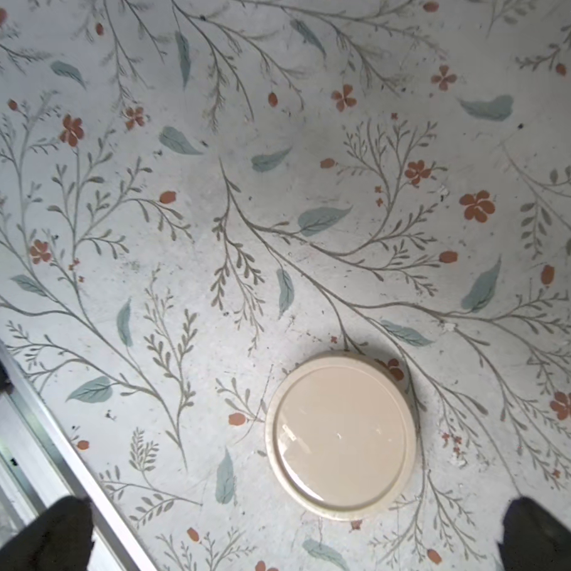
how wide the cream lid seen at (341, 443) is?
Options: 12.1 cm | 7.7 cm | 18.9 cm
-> 7.7 cm
